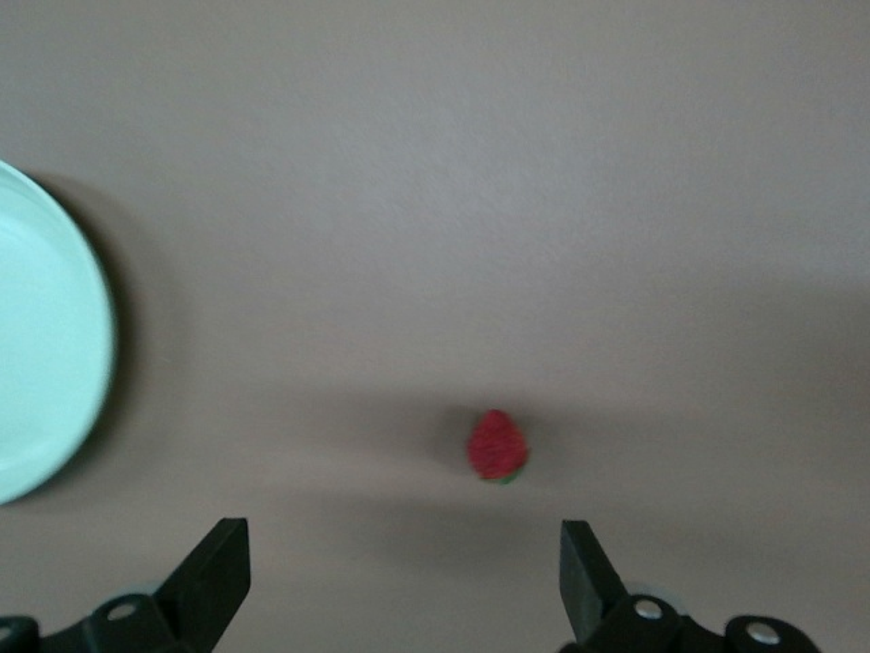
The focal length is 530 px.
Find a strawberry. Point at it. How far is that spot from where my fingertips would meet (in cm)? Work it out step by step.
Where the fingertips would meet: pixel (406, 531), depth ≈ 16.4 cm
Strawberry: pixel (499, 444), depth ≈ 26.6 cm
Forward = object depth − fingertip depth = 26.6 − 16.4 = 10.2 cm
Right of the fingertips ≈ 4.1 cm
Down from the fingertips ≈ -0.6 cm
Total distance = √(forward² + right² + down²) = √(10.2² + 4.1² + (-0.6)²) = 11.0 cm
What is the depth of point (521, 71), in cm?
27.7
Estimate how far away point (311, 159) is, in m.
0.286
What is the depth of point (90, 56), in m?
0.288
